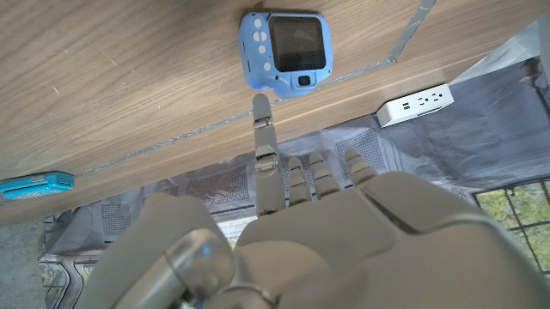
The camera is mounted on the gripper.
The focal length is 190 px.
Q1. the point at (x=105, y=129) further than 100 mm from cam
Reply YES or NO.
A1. YES.

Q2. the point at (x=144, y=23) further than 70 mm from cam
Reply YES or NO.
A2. YES.

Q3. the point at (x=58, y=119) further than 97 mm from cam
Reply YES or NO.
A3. YES.

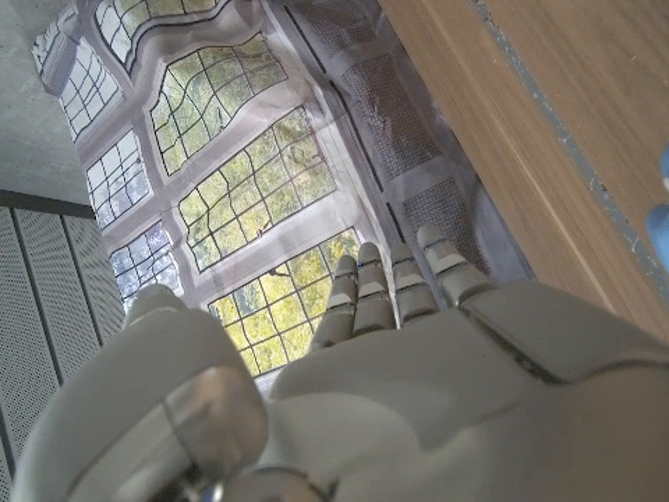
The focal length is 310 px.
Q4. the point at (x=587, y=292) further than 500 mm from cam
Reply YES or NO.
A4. NO.

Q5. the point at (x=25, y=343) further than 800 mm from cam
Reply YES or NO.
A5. YES.

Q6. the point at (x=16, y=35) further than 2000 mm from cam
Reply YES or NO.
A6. NO.

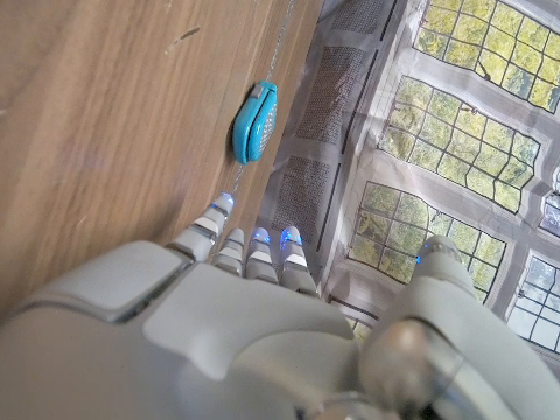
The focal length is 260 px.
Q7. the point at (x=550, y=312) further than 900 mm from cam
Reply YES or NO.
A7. NO.

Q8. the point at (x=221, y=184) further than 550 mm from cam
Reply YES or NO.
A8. NO.

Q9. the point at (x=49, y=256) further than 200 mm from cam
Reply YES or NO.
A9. NO.

